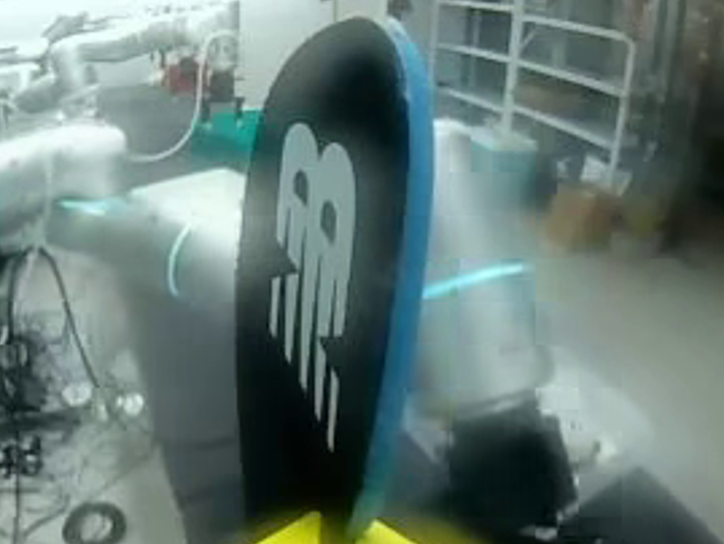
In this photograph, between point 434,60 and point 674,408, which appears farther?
point 434,60

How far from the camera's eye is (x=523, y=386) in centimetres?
33.0

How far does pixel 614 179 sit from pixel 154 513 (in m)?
3.273

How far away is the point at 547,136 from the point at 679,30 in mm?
1408

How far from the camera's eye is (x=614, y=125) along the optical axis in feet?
11.467

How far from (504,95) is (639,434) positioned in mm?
3978

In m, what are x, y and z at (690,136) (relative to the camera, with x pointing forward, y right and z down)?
(3.357, 2.248, -0.957)

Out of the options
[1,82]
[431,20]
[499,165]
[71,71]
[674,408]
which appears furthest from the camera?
[431,20]

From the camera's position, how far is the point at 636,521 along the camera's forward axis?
2.388 ft

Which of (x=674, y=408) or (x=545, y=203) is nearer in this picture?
(x=674, y=408)

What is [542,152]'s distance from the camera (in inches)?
159.66

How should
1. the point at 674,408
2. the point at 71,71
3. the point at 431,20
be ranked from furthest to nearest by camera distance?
1. the point at 431,20
2. the point at 674,408
3. the point at 71,71

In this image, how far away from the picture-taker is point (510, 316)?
34.0cm

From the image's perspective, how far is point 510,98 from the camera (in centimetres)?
423.3

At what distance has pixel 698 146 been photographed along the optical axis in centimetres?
346.5

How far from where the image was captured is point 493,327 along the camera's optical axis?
0.334 meters

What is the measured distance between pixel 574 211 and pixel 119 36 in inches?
115.41

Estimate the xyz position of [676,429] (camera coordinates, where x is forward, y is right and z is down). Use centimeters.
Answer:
(206.0, 133.0, 64.1)

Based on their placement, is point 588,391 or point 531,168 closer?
point 588,391

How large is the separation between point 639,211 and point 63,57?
134.50 inches

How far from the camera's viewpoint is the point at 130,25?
4.540 ft

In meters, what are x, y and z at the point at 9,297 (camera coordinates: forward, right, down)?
(2.075, -1.490, 0.090)

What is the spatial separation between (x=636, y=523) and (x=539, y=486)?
56.4cm
